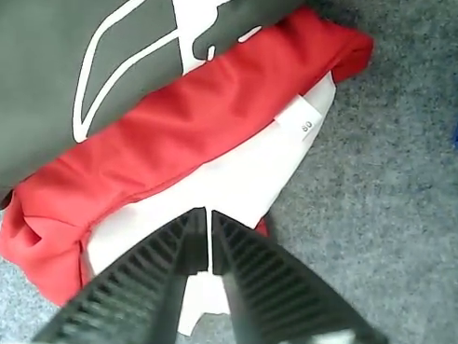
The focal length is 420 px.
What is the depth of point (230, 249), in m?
0.11
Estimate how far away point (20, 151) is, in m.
0.18
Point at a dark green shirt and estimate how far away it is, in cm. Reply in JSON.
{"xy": [47, 35], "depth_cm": 16.8}
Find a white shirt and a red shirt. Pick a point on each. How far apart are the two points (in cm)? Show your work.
White shirt: pixel (233, 176), depth ≈ 19.2 cm
Red shirt: pixel (196, 119), depth ≈ 18.1 cm
Difference in the image plane ≈ 3.0 cm
Depth difference = 19.2 - 18.1 = 1.1 cm
Distance = sqrt(difference in the image plane^2 + depth difference^2) = sqrt(3.0^2 + 1.1^2) = 3.2 cm
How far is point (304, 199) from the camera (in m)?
0.23
